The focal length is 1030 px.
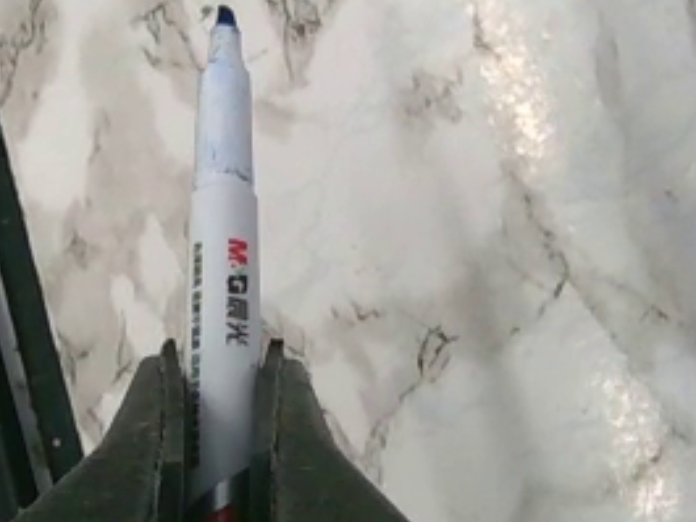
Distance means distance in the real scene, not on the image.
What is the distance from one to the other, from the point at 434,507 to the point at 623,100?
10.8 cm

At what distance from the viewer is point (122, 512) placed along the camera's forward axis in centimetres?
8.7

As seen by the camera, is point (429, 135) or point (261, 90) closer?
point (429, 135)

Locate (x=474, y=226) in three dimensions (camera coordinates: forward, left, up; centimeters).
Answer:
(24.8, -3.0, 0.8)

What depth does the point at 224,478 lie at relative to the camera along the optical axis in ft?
0.329

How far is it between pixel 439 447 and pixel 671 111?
96 millimetres

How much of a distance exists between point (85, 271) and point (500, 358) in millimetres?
131

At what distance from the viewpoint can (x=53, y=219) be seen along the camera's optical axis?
0.312 metres

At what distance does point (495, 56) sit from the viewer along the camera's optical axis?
0.242 metres

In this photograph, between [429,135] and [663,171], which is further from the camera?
[429,135]

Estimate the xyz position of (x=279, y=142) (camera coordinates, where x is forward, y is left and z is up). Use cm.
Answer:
(27.1, 1.8, 3.1)

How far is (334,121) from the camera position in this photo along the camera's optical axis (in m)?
0.263

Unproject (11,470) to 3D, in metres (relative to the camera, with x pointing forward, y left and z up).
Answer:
(0.332, 0.110, -0.069)

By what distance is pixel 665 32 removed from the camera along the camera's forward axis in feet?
0.733

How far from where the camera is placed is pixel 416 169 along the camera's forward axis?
0.831 feet

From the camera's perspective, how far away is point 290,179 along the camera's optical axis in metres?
0.270

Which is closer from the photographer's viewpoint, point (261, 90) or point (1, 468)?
point (261, 90)

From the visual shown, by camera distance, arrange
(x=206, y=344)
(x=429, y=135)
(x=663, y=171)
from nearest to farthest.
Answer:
1. (x=206, y=344)
2. (x=663, y=171)
3. (x=429, y=135)

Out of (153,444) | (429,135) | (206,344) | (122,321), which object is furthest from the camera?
(122,321)

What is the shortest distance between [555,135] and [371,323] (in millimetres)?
66

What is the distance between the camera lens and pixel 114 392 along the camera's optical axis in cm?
30.5

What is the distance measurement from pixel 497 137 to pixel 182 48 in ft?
0.313

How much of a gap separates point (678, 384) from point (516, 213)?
52mm
